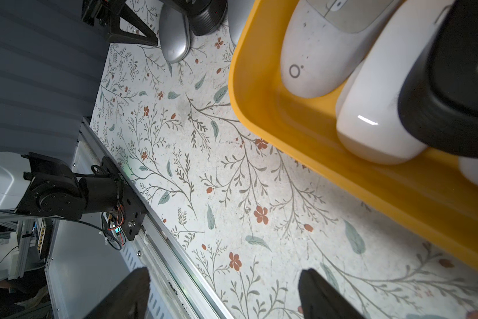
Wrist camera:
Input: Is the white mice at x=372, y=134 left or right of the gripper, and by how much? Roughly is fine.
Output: 4 in right.
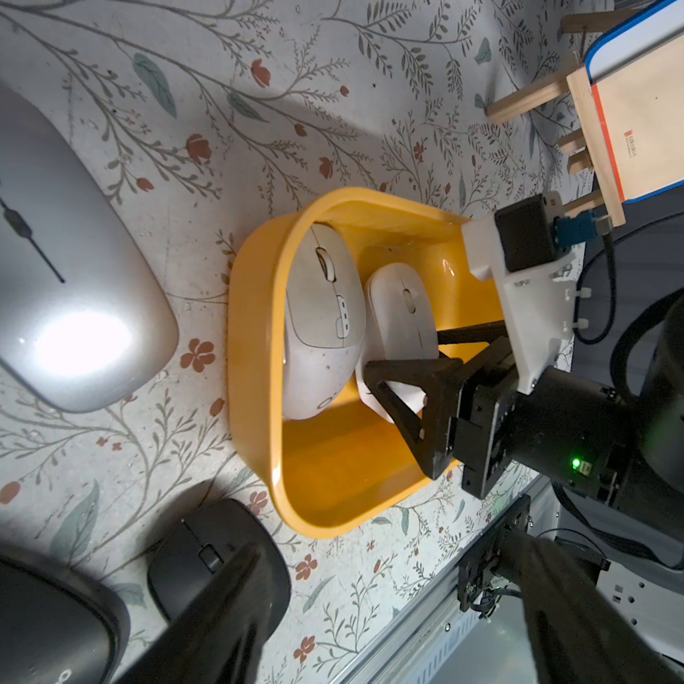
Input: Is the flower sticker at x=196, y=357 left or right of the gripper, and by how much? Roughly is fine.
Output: 4 in left.
